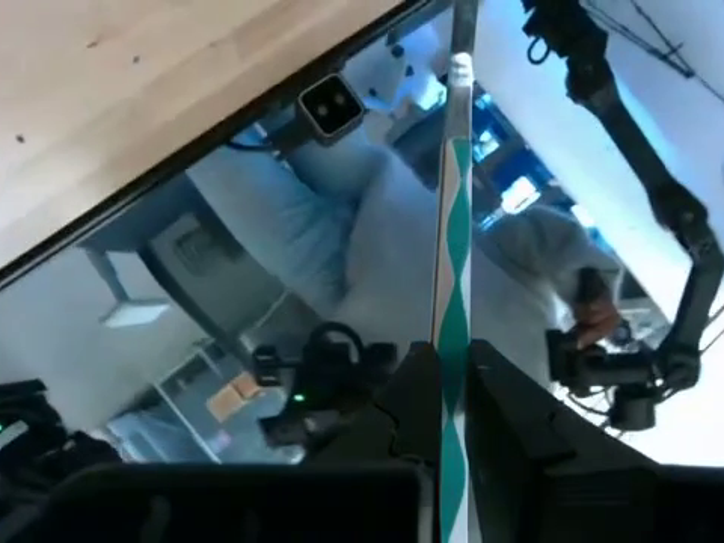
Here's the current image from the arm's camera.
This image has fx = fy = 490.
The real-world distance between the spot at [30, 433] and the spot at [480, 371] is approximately 66 cm.
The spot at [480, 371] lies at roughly 8 cm from the camera.
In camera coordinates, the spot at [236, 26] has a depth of 31 cm.
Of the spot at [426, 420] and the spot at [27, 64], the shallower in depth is the spot at [426, 420].
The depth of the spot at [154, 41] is 27 cm.
